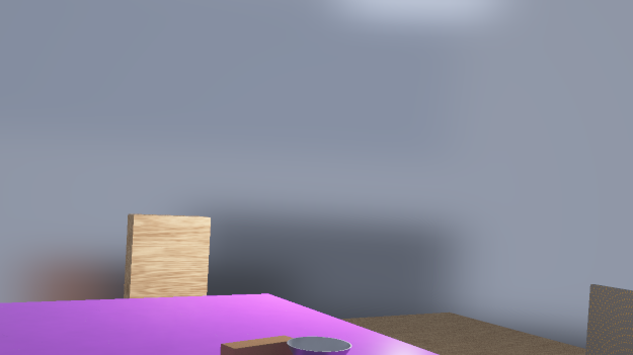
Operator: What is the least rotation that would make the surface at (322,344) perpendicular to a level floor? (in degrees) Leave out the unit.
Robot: 33
